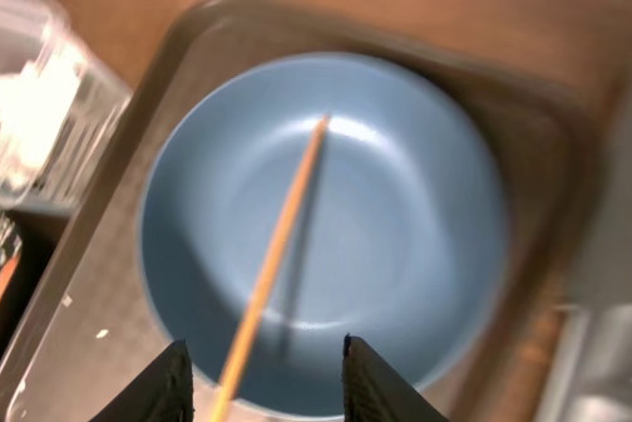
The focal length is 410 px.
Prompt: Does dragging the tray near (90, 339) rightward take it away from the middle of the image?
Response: No.

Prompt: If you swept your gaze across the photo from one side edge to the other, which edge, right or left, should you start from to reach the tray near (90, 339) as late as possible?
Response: Right.

